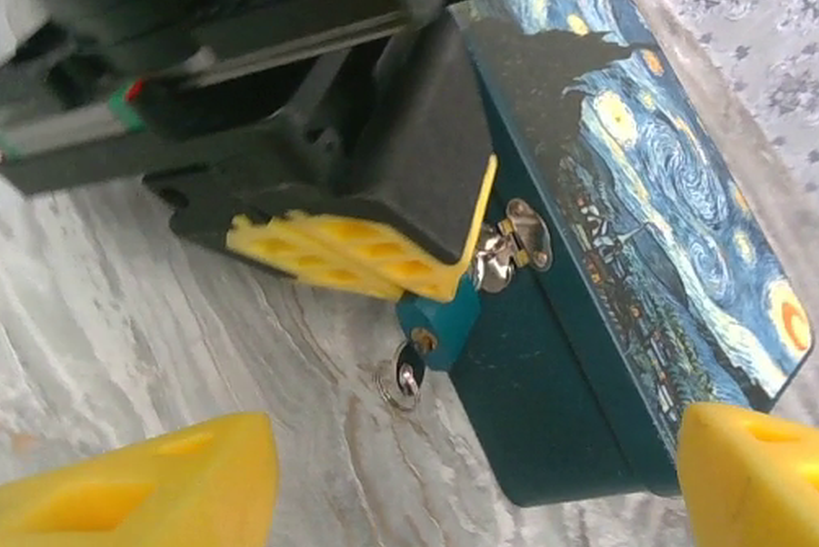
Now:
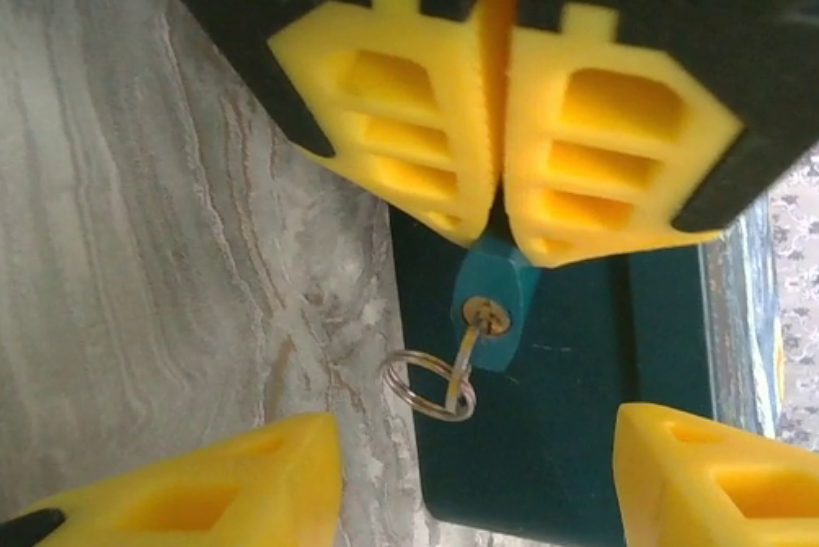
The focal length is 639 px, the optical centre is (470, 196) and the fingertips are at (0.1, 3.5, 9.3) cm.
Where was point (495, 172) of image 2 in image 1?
[357, 262]
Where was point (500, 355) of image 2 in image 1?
[439, 361]
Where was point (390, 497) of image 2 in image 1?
[466, 492]
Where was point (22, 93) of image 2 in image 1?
[167, 299]
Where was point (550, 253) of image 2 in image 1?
[436, 293]
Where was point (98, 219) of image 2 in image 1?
[219, 350]
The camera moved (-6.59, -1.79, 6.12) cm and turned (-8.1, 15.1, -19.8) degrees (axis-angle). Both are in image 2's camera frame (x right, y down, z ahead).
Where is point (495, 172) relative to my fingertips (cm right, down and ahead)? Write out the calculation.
In image 1: (357, 262)
Lens distortion: small
Corrected for the turn = (357, 262) rotated by (8.1, -15.1, 19.8) degrees = (172, 98)
Disparity in x = 172 − 495 = -323 px
Pixels from centre = 172 − 470 = -298 px
Depth = (focal length × move right − pixels from centre × move ahead) ÷ disparity = (639 × (-6.59) − (-298) × 6.12) ÷ (-323) = (-4211.01 − (-1823.76)) ÷ (-323) = -2387.25 ÷ (-323) = 7.4 cm
Right of the camera = (x − centre x) × depth ÷ focal length = (495 − 470) × 7.4 ÷ 639 = 0.3 cm
Down from the camera = (y − centre y) × depth ÷ focal length = (172 − 196) × 7.4 ÷ 639 = -0.3 cm
Offset = (right, down, depth) − fingertips = (0.3, -0.3, 7.4) − (0.1, 3.5, 9.3) = (0.2, -3.8, -1.9) cm
Would closing now pinch that exact spot? no
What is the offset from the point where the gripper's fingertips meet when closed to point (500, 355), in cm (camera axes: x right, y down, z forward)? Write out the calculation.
In image 1: (439, 361)
Lens distortion: small
Corrected for the turn = (439, 361) rotated by (8.1, -15.1, 19.8) degrees = (228, 225)
Disparity in x = 228 − 500 = -272 px
Pixels from centre = 228 − 470 = -242 px
Depth = (focal length × move right − pixels from centre × move ahead) ÷ disparity = (639 × (-6.59) − (-242) × 6.12) ÷ (-272) = (-4211.01 − (-1481.04)) ÷ (-272) = -2729.97 ÷ (-272) = 10.0 cm
Right of the camera = (x − centre x) × depth ÷ focal length = (500 − 470) × 10.0 ÷ 639 = 0.5 cm
Down from the camera = (y − centre y) × depth ÷ focal length = (355 − 196) × 10.0 ÷ 639 = 2.5 cm
Offset = (right, down, depth) − fingertips = (0.5, 2.5, 10.0) − (0.1, 3.5, 9.3) = (0.4, -1.0, 0.7) cm
Would closing now pinch that exact spot? maybe
